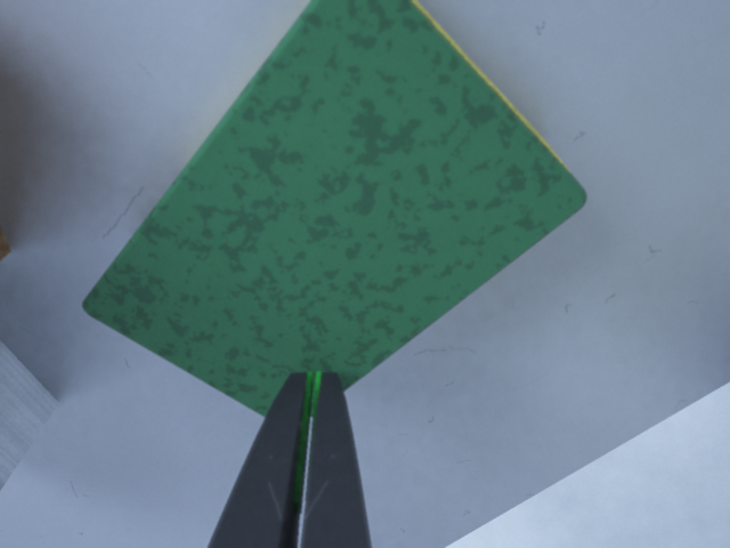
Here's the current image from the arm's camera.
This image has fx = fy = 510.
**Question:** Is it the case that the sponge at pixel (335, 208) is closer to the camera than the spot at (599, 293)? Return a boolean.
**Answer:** true

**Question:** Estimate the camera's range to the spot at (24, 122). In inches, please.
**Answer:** Approximately 4.3 in.

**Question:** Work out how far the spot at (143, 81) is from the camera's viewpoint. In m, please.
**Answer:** It's 0.104 m away.

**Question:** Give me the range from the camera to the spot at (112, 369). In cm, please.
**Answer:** Close to 15.0 cm.

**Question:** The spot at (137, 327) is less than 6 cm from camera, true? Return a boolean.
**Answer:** false

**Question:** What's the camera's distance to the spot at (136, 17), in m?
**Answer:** I'd estimate 0.098 m.

